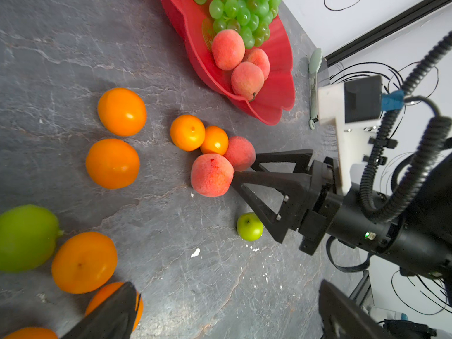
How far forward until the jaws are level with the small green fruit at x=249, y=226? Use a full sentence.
In the gripper's forward direction, the gap from the tips to the small green fruit at x=249, y=226 measures 114 millimetres.
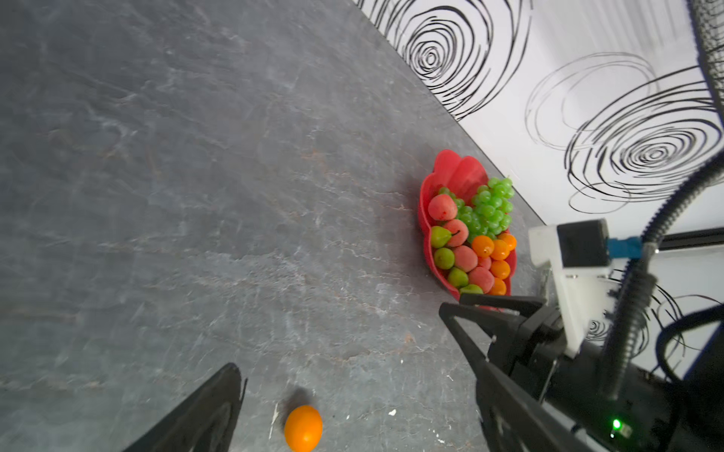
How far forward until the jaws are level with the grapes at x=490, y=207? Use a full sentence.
In the gripper's forward direction, the gap from the tips to the grapes at x=490, y=207 measures 324 millimetres.
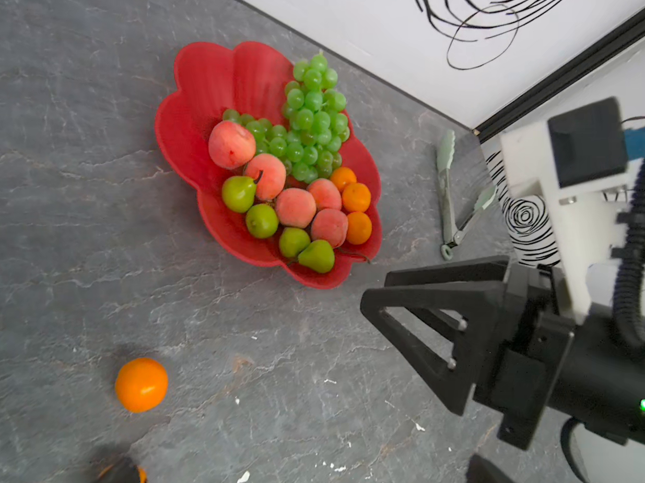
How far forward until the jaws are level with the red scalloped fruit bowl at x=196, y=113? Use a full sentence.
In the gripper's forward direction, the gap from the tips to the red scalloped fruit bowl at x=196, y=113 measures 294 millimetres.
